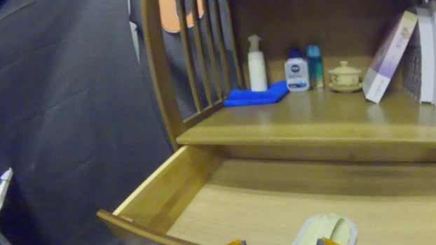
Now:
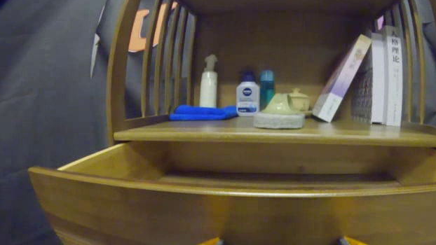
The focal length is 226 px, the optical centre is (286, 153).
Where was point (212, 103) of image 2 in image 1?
[262, 82]
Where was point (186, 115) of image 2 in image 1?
[239, 100]
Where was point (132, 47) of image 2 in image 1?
[168, 30]
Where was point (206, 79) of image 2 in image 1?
[253, 59]
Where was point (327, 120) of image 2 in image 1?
[375, 101]
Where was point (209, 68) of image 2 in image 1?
[253, 48]
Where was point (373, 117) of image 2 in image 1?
[422, 97]
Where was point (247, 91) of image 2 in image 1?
[295, 68]
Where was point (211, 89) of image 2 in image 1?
[259, 70]
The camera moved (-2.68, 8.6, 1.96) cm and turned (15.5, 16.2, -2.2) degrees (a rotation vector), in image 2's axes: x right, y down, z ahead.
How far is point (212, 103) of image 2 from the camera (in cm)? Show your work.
Same point in image 1: (262, 82)
Lens distortion: too large to triangulate
Estimated depth ≈ 55.6 cm
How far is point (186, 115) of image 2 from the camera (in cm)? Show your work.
Same point in image 1: (239, 100)
Lens distortion: too large to triangulate
Estimated depth ≈ 46.3 cm
